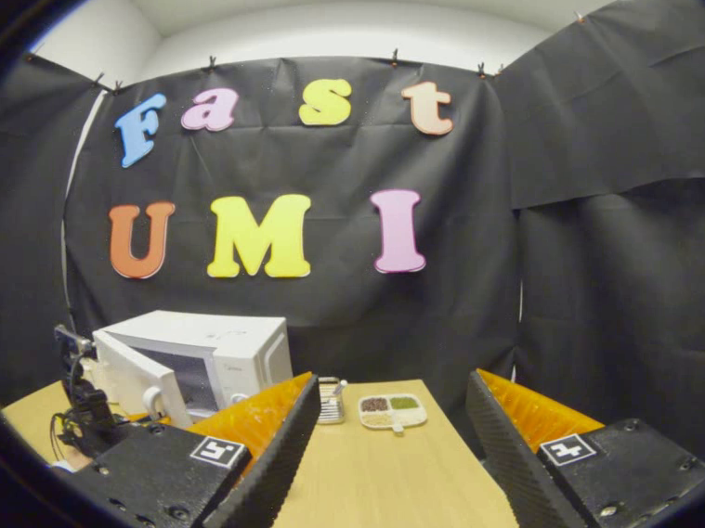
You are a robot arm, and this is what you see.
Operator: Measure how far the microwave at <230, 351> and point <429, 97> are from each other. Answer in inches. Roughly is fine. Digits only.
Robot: 45
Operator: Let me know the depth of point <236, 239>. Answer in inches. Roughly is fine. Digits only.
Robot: 37
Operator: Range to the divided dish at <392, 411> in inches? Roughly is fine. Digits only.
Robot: 24
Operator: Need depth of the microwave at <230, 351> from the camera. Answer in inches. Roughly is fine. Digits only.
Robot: 19
